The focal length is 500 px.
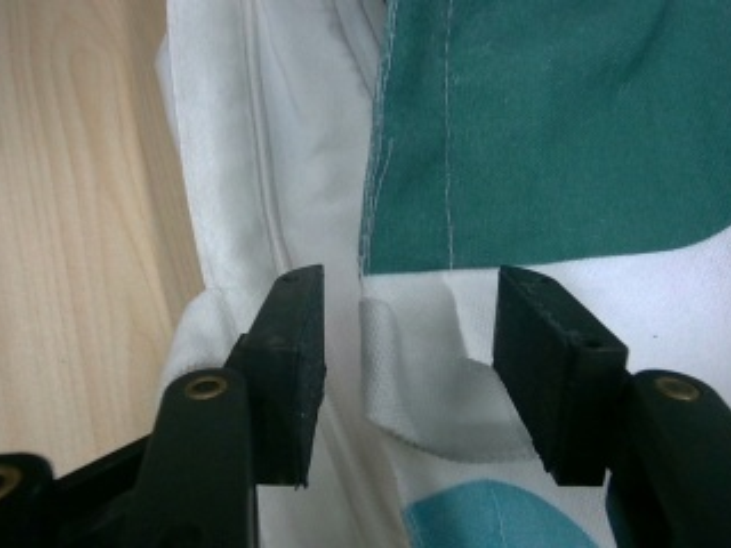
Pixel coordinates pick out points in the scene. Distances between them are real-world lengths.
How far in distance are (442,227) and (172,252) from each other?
96mm

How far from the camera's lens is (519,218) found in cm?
12.7

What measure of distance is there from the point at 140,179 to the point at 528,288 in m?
0.144

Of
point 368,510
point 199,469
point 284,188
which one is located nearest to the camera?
point 199,469

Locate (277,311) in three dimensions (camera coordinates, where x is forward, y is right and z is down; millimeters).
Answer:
(85, -15, 6)

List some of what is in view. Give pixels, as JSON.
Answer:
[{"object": "white strap", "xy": [423, 368]}]

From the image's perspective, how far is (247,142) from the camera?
16.2 cm

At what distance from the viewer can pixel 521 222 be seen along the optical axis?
0.417 feet

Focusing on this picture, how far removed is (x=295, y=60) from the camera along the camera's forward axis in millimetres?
169

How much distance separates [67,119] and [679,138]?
0.642ft

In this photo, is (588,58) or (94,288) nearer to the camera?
(588,58)

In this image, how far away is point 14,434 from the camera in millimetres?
146

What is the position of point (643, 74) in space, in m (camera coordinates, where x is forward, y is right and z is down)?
(0.139, 0.078, -0.056)

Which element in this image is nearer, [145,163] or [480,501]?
[480,501]

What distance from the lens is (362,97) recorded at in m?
0.169

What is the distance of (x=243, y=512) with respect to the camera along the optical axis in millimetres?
48

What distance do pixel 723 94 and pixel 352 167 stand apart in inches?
4.40

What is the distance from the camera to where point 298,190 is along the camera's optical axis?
169mm
